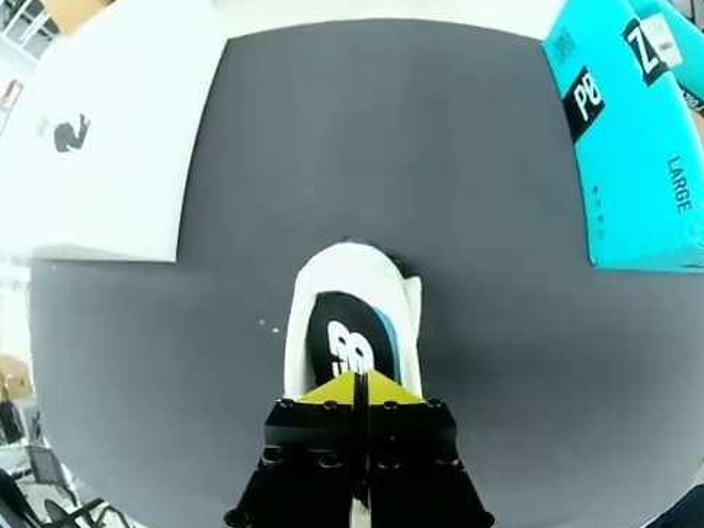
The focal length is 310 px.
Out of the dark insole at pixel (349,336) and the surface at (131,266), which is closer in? The dark insole at pixel (349,336).
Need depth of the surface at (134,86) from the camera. Approx. 6.9 inches.
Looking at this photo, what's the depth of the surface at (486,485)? Approx. 8.5 inches.
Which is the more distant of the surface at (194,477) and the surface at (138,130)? The surface at (194,477).
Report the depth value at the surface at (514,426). Approx. 8.7 inches.
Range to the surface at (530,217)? Approx. 9.5 inches.
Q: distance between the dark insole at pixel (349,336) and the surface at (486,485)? Approx. 8.5 inches.
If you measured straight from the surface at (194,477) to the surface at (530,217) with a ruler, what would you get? Approx. 17.2 inches.
